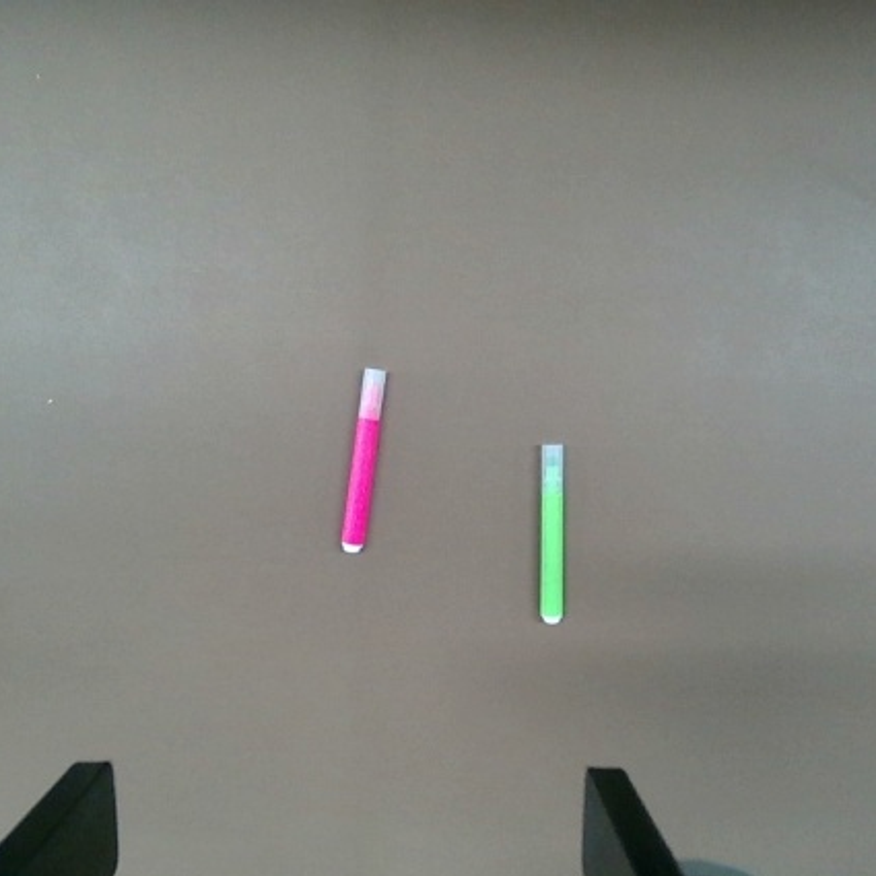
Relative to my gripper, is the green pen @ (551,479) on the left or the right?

right

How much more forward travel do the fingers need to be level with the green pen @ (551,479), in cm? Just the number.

42.0

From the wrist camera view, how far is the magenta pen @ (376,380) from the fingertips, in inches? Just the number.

17.0

